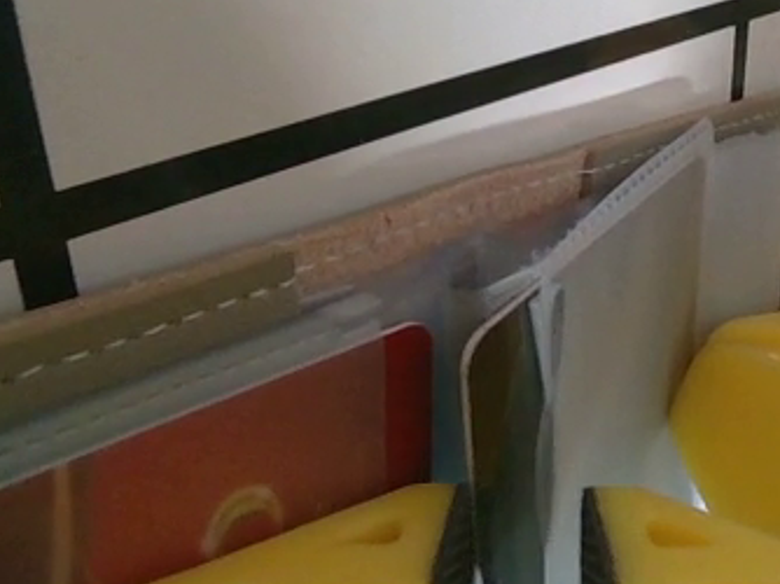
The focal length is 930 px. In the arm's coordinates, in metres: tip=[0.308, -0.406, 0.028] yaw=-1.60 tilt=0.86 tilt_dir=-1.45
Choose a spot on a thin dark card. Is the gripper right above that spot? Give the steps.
Thin dark card: pixel (503, 416)
Going straight down, the gripper lands at: (510, 516)
Error right in the image ≈ 0.001 m
Error up in the image ≈ 0.012 m
Image right, in the arm's axes = (cos(yaw), sin(yaw)) = (cos(-1.60), sin(-1.60)) = (-0.029, -1.000)
Image up, in the arm's axes = (-sin(yaw), cos(yaw)) = (1.000, -0.029)
Move = error right × image right + error up × image up = 0.001 × (-0.029, -1.000) + 0.012 × (1.000, -0.029) = (0.012, -0.001) m
Goal = tip + move = (0.308, -0.406) + (0.012, -0.001) = (0.320, -0.407) m
Length of the move = √(0.012² + (-0.001)²) = 0.012 m
Lined up (within 0.02 m)? 0.012 < 0.02, so yes
